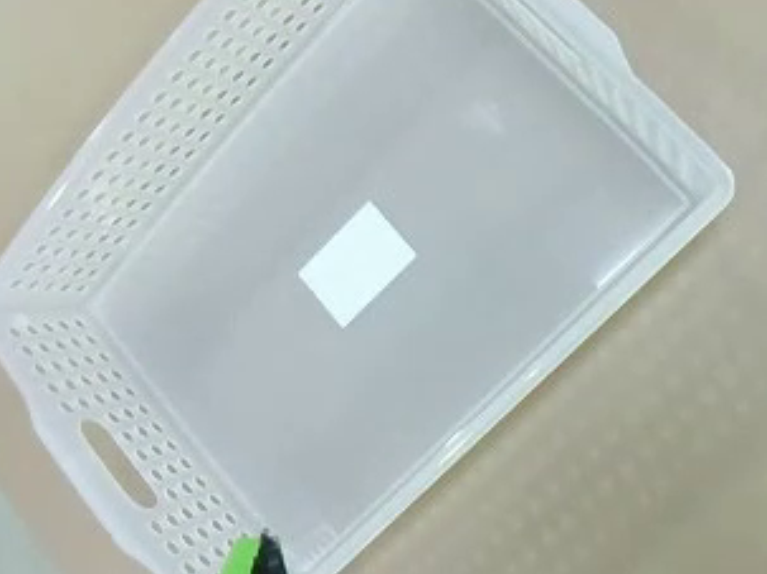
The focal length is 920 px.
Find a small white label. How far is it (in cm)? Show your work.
Position in the image: (360, 261)
Opposite edges: (320, 301), (393, 227)
Span in the image = sqrt((393 - 320)^2 + (301 - 227)^2) = 104 px
Real span ≈ 5.0 cm
Distance from the camera = focal length * real span / span in the image = 920 * 5.0 / 104 = 44.2 cm
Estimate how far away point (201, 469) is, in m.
0.44
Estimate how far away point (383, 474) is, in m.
0.43
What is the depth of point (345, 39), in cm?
42.3
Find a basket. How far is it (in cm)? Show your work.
Position in the image: (89, 370)
Opposite edges: (145, 69), (498, 421)
Span in the image = sqrt((498 - 145)^2 + (421 - 69)^2) = 499 px
Real span ≈ 21.9 cm
Distance from the camera = focal length * real span / span in the image = 920 * 21.9 / 499 = 40.4 cm
